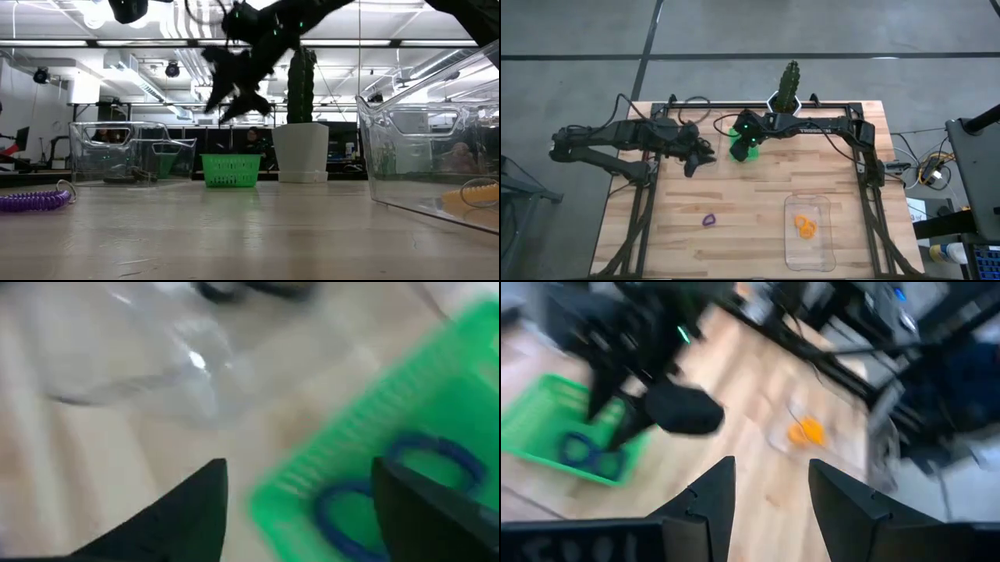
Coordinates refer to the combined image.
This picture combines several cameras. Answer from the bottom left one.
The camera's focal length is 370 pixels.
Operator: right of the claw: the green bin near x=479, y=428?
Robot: yes
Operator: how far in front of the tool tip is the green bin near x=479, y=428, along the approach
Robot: ~9.7 cm
